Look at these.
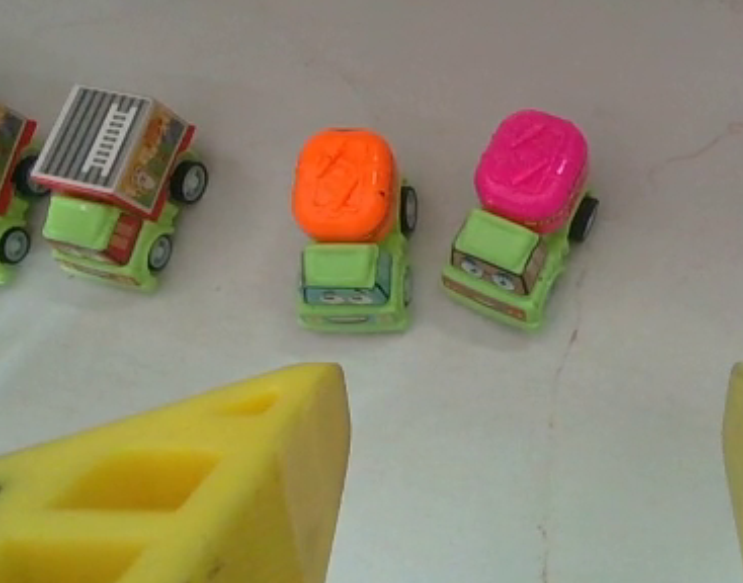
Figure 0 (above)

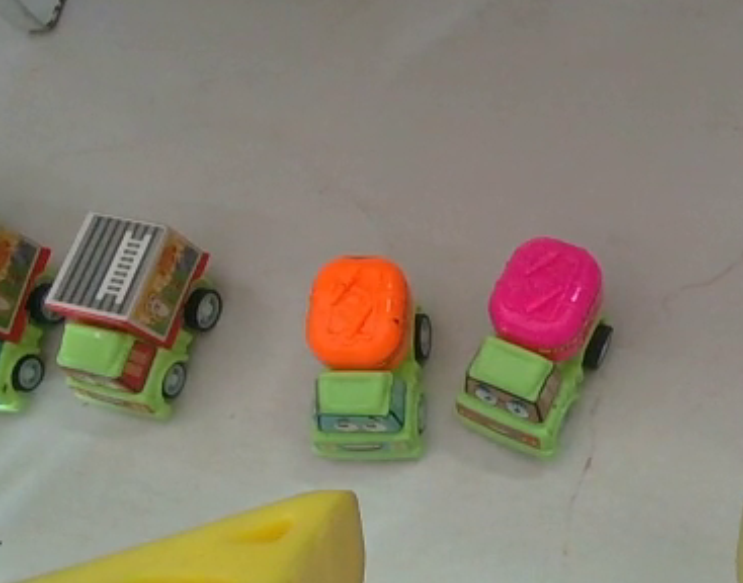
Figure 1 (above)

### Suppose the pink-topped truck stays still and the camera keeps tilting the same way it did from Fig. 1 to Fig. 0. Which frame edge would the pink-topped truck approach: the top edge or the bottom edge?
the top edge

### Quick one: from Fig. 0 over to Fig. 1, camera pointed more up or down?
up

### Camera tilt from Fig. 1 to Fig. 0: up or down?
down

